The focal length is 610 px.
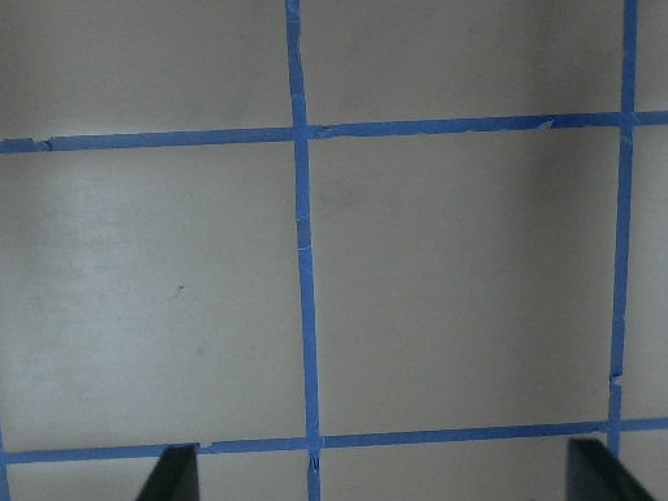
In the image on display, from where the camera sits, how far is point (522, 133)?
43.8 cm

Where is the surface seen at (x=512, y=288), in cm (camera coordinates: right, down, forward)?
(13.5, 2.9, 46.0)

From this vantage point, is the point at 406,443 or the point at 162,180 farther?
the point at 406,443

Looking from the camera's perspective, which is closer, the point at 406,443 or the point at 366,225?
the point at 366,225

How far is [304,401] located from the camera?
0.473 metres

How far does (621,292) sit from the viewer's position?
463 mm

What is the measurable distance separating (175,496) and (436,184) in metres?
0.349

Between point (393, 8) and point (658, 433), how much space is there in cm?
38.9

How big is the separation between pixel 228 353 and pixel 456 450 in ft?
0.644

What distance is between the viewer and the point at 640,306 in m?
0.465

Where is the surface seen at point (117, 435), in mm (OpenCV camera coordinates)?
(-168, 144, 475)

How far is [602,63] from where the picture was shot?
429mm

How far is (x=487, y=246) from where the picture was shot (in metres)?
0.453

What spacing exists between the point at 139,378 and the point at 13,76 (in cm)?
23.8

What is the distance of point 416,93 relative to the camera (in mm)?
430

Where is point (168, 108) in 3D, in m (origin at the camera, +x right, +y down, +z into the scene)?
(-0.118, -0.101, 0.429)

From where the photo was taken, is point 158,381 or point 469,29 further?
point 158,381

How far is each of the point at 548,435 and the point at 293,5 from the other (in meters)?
0.380

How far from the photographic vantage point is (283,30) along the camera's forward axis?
0.420 m

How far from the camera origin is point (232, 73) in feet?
1.394

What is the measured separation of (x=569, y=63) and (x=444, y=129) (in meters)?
0.100
